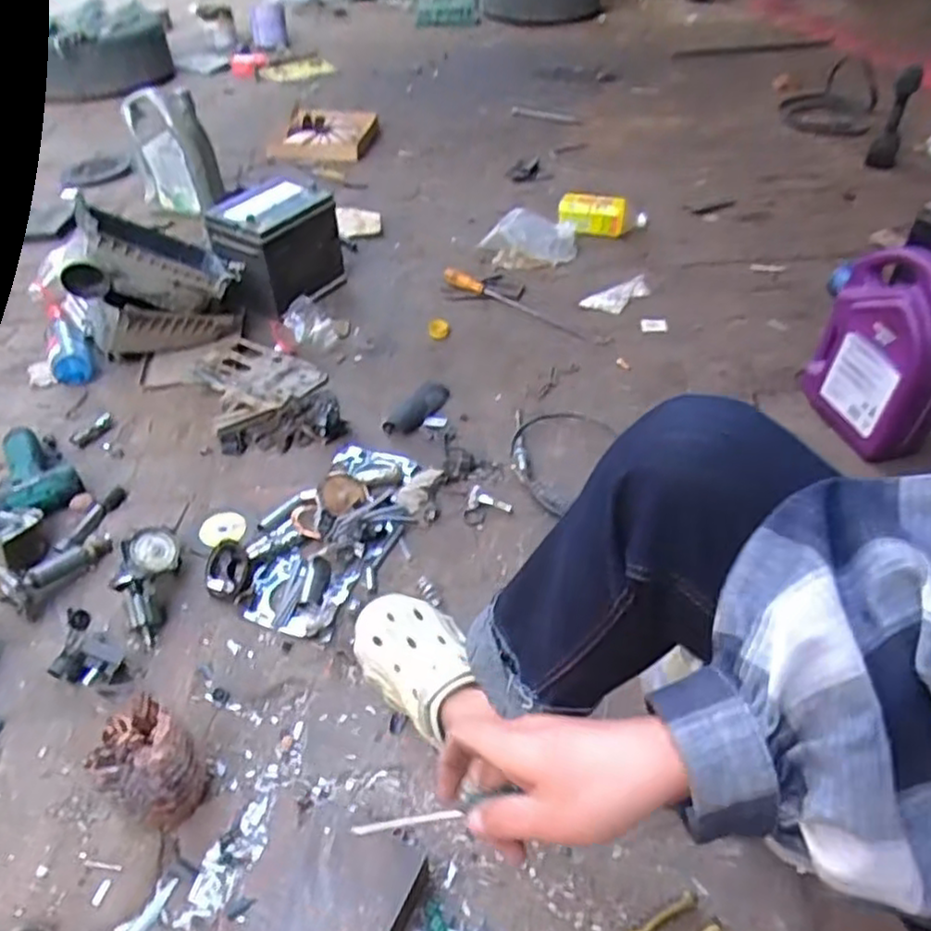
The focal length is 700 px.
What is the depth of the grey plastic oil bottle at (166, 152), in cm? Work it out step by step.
Edges: (156, 87), (191, 217)
Physical span ≈ 28.2 cm
Span in pixels = sqrt((191 - 156)^2 + (217 - 87)^2) = 135 px
Depth = focal length * physical span / span in pixels = 700 * 28.2 / 135 = 146.2 cm
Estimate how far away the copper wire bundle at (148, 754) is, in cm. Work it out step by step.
Edges: (106, 721), (201, 804)
Physical span ≈ 12.8 cm
Span in pixels = sqrt((201 - 106)^2 + (804 - 721)^2) = 126 px
Depth = focal length * physical span / span in pixels = 700 * 12.8 / 126 = 71.1 cm
